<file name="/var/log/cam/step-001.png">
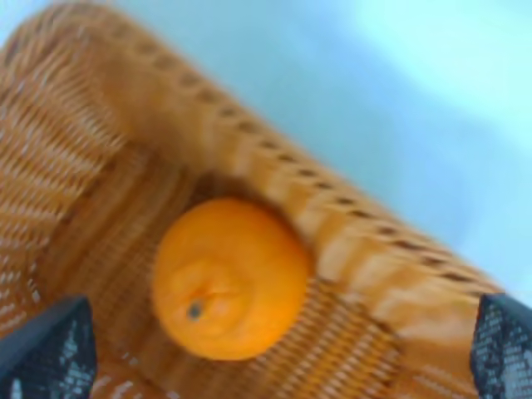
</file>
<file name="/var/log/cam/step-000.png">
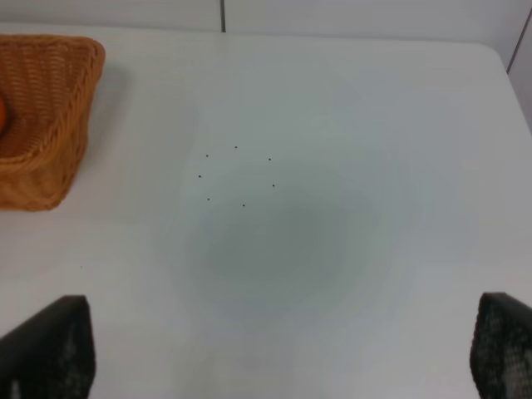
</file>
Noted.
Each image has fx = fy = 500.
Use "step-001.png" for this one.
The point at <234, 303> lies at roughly 23.4 cm from the camera.
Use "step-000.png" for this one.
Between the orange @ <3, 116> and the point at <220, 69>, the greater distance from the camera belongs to the point at <220, 69>.
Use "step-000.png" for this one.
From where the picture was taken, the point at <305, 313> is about 41.5 cm away.
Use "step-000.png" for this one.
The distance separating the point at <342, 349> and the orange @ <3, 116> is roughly 42.5 cm.
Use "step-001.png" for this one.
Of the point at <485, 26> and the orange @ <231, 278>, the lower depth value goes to the orange @ <231, 278>.
